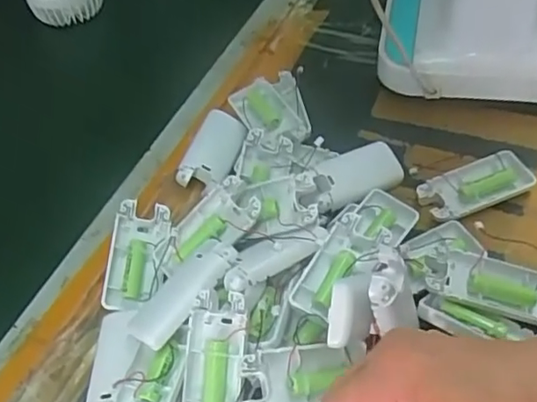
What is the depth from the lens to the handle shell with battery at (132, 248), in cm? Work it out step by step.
Edge pixels: (133, 199), (114, 311)
Actual size across the view ≈ 9.2 cm
Size in the image = √((133 - 114)² + (311 - 199)²) = 114 px
Focal length ≈ 570 px
Distance from the camera = focal length · actual size / size in the image = 570 · 9.2 / 114 = 46.0 cm
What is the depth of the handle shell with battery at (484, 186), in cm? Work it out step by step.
Edge pixels: (422, 205), (524, 164)
Actual size across the view ≈ 9.4 cm
Size in the image = √((524 - 422)² + (205 - 164)²) = 110 px
Distance from the camera = focal length · actual size / size in the image = 570 · 9.4 / 110 = 48.7 cm
